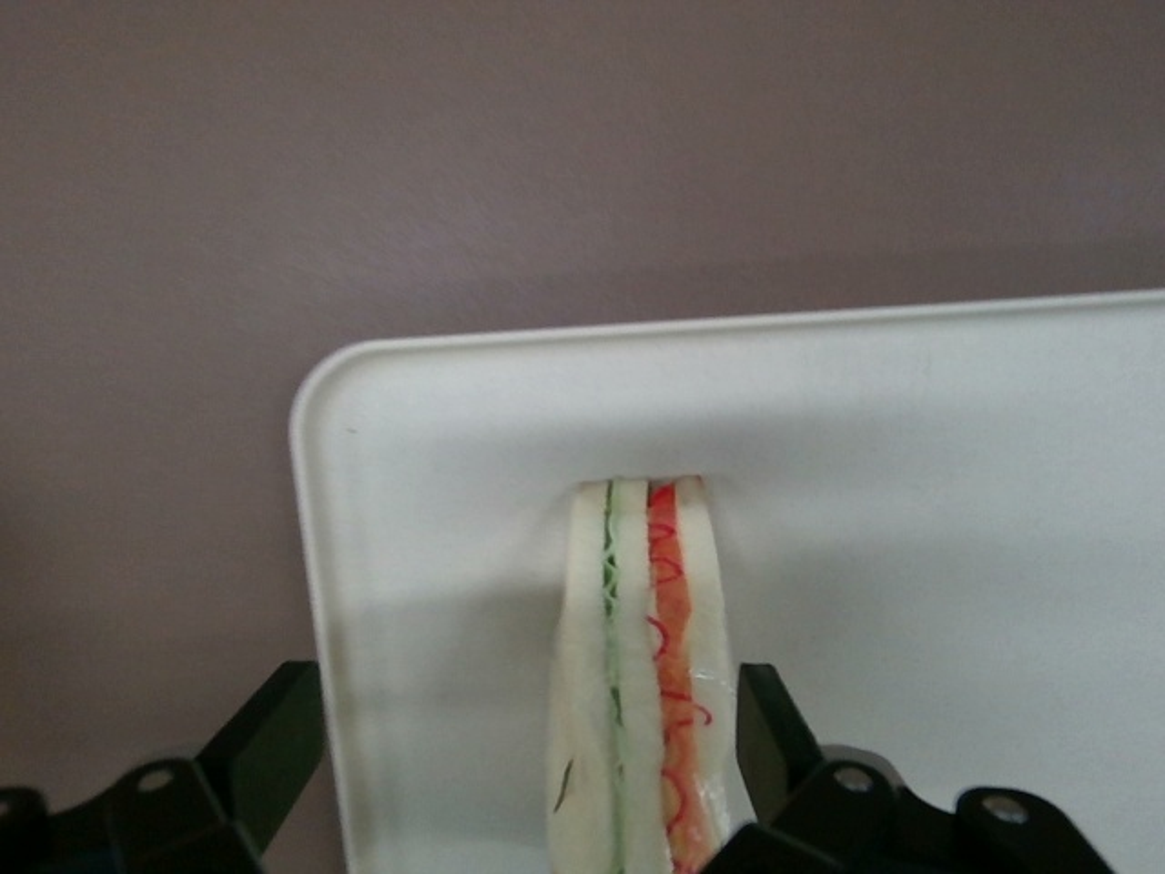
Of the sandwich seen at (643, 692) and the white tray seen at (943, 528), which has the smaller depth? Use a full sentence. Between the sandwich seen at (643, 692) and the white tray seen at (943, 528), the one closer to the camera is the sandwich.
